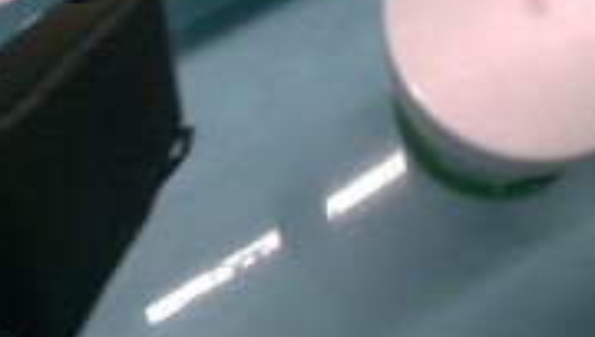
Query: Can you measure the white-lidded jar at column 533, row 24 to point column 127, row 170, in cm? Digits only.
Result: 5.4
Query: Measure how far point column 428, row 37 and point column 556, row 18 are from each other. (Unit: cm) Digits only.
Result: 1.7
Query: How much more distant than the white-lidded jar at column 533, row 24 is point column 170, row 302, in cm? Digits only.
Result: 6.2
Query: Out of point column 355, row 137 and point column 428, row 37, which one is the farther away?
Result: point column 355, row 137
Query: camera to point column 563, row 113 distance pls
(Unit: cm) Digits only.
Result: 8.8
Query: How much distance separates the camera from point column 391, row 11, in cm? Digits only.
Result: 9.3
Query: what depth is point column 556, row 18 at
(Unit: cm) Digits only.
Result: 8.9
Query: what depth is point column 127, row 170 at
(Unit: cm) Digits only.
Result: 8.9
